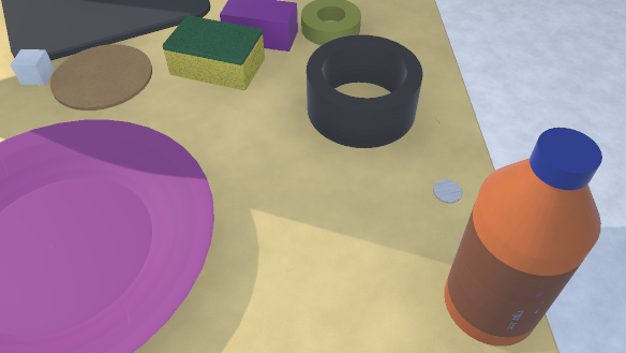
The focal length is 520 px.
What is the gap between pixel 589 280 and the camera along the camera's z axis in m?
1.319

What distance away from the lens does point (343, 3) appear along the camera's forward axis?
58.4 centimetres

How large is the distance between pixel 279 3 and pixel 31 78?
10.33 inches

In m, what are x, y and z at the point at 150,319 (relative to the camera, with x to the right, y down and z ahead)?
(-0.106, 0.093, 0.352)

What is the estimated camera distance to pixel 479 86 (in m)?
1.779

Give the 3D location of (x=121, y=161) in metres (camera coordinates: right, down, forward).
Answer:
(-0.163, -0.013, 0.450)

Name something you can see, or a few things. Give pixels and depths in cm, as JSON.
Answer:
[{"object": "plate", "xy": [39, 264], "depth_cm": 39.5}, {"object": "coaster", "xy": [101, 77], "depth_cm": 52.9}, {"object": "coin", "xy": [447, 191], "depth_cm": 43.6}, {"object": "cube", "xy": [32, 67], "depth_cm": 51.0}]

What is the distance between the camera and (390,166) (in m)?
0.456

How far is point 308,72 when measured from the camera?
463mm

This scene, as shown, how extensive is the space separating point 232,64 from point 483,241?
0.303 metres

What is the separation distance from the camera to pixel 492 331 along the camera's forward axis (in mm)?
342

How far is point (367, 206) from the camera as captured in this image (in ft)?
1.410

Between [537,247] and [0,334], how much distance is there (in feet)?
1.130

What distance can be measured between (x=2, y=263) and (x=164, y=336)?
14.0cm

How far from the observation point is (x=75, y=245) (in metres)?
0.405
